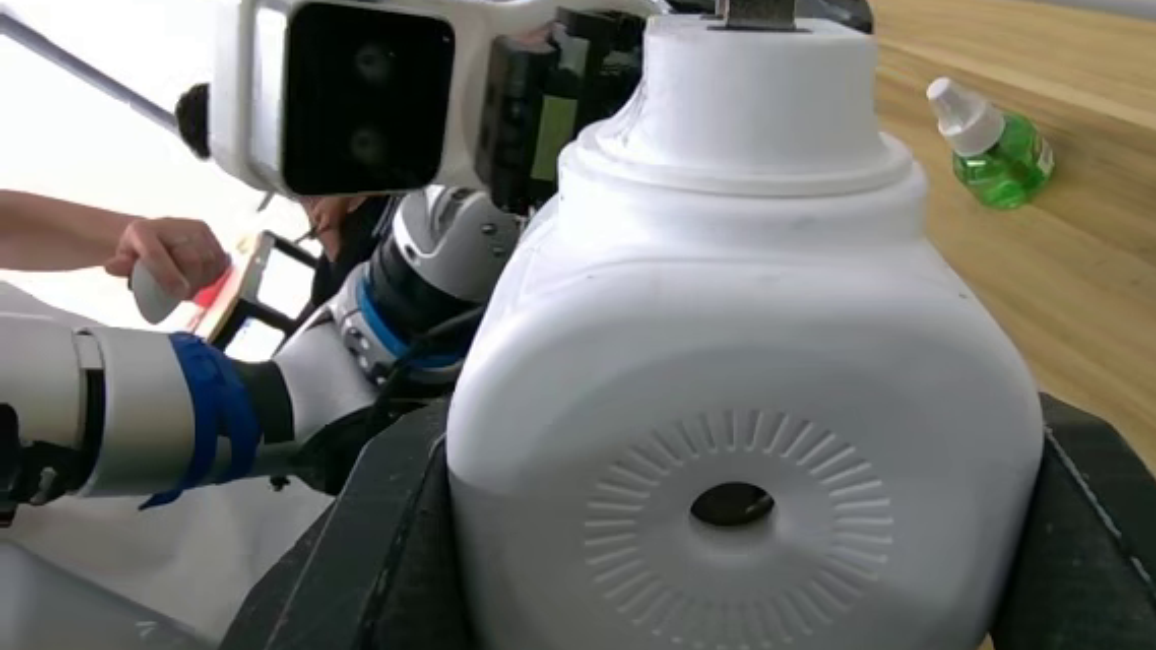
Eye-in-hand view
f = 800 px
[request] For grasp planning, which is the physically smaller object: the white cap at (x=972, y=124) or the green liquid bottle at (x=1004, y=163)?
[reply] The white cap.
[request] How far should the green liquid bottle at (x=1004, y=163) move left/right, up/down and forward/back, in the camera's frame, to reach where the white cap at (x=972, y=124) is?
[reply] Left by 20 mm, up by 17 mm, back by 10 mm.
